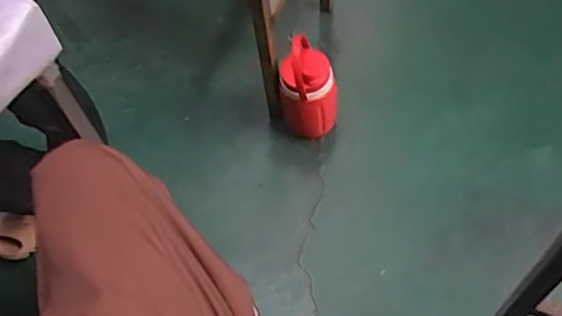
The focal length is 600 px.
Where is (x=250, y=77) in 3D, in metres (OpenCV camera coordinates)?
(-0.078, -0.204, 1.508)

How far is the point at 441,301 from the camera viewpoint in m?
1.20

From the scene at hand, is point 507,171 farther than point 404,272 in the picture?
Yes

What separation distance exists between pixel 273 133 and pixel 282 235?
25.1cm

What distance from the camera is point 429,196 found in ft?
4.43

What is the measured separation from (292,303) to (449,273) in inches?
13.06

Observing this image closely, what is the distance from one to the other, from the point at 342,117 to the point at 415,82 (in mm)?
242

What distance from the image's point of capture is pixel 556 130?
1416 mm

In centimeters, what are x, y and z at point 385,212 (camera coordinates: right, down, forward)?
(23.3, 12.2, 132.8)

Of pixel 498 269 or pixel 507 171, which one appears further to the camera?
pixel 507 171

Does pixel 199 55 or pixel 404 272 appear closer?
pixel 404 272

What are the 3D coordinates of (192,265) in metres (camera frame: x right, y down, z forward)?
(-0.081, 0.099, 0.547)

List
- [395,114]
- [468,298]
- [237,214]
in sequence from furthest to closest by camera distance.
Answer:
[395,114]
[237,214]
[468,298]

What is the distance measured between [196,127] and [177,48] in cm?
28.6

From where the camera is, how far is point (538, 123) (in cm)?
143.8

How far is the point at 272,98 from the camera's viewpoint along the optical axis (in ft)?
4.64

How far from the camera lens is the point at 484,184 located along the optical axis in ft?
4.47

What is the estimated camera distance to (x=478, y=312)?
117.5 cm

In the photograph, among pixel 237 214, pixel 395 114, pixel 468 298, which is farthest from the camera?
pixel 395 114

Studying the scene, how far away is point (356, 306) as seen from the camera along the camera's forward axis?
1.21 meters

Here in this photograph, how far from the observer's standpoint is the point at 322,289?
4.058ft

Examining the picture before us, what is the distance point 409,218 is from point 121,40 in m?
0.90

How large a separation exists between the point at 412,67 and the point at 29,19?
1135 mm
